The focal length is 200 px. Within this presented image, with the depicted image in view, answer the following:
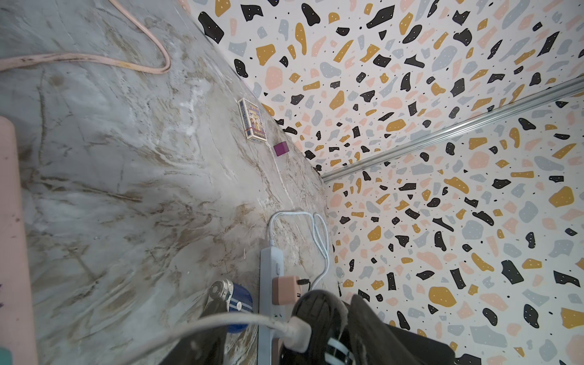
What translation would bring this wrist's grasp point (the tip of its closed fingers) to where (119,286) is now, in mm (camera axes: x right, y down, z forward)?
(-163, 37, 102)

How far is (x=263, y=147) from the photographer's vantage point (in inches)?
20.28

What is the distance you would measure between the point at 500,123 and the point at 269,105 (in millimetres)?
779

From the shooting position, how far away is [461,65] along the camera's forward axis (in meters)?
0.562

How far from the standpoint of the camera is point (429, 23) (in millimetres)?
473

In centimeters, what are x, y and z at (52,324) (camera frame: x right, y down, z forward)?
(-18.1, 9.6, 15.6)

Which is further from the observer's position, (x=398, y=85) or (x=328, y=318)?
(x=398, y=85)

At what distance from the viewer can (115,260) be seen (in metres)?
0.200

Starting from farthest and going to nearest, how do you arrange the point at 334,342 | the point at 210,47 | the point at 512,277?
1. the point at 512,277
2. the point at 210,47
3. the point at 334,342

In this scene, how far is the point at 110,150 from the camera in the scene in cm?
22.2

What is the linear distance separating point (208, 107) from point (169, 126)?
0.331 feet

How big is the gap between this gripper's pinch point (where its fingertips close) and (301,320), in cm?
1.9

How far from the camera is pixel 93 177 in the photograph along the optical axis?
0.203 metres

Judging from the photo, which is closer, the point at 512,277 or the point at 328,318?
the point at 328,318

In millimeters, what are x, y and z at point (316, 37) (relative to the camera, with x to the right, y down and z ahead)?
(66, -334, 479)

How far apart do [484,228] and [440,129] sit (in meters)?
0.349

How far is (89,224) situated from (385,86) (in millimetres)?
696

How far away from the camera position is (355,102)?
2.091 feet

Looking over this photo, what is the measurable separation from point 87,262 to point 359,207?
803 millimetres

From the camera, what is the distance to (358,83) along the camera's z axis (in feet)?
1.914

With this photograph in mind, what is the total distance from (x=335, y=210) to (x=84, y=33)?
82.2 cm

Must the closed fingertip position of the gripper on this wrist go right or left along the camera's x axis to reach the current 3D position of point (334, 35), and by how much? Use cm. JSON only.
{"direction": "right", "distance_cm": 10.7}

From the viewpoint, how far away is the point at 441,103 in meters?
0.661

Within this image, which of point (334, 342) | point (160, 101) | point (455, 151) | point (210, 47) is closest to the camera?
point (334, 342)

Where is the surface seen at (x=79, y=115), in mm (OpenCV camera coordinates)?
(-211, -71, 207)

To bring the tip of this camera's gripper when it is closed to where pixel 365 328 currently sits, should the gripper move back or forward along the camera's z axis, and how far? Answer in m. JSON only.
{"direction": "back", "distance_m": 0.023}

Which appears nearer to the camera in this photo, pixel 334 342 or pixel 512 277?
pixel 334 342
